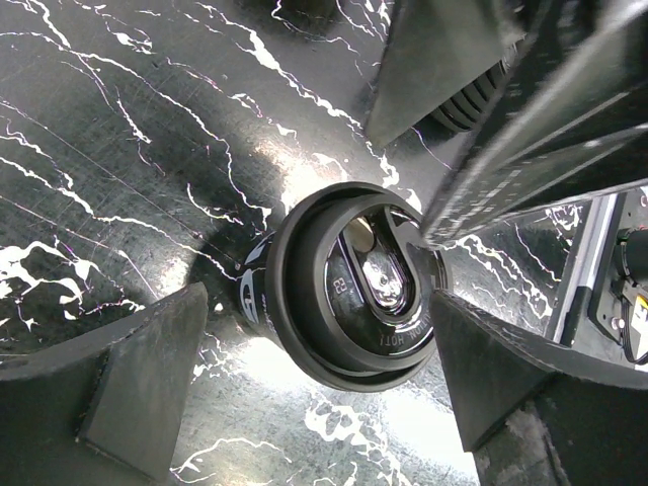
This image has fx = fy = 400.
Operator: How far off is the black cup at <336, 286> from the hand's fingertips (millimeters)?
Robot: 9
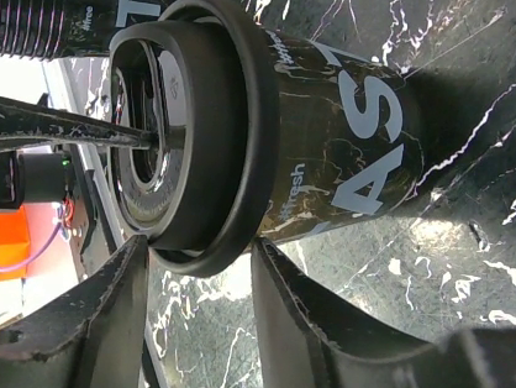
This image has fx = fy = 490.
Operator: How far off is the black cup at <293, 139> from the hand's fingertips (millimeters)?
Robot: 43
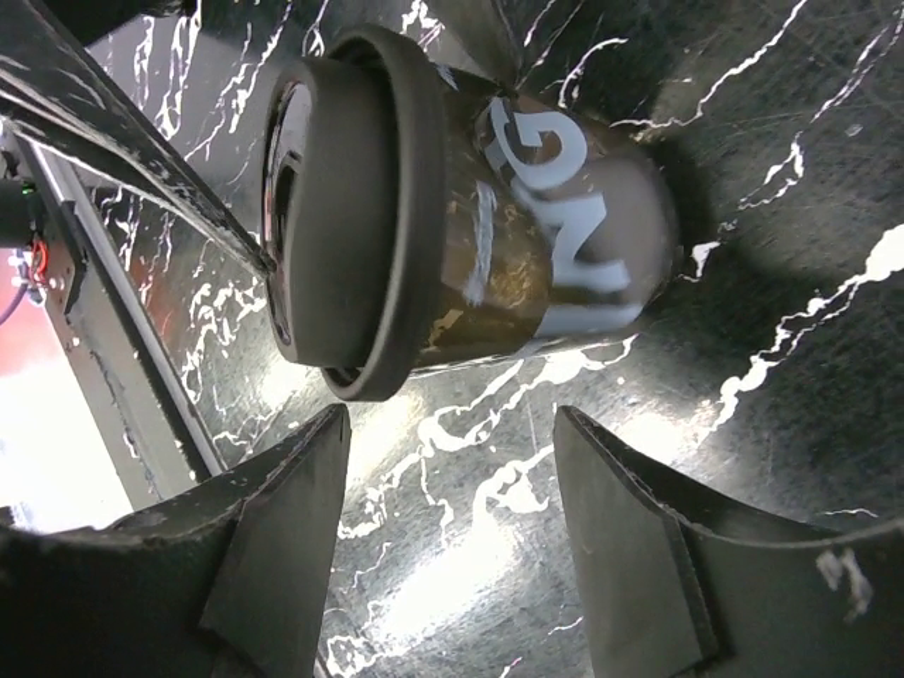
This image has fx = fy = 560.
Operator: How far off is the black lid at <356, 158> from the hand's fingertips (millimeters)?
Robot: 72
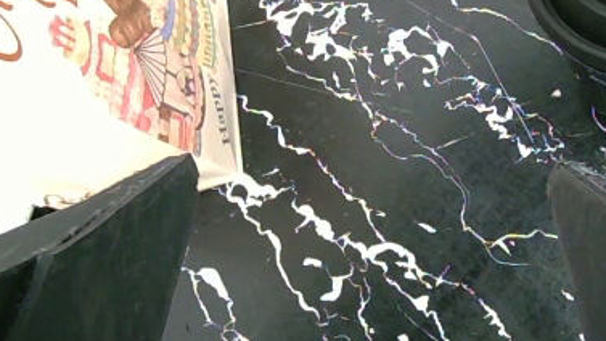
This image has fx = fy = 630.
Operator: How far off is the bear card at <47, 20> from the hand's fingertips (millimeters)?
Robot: 191
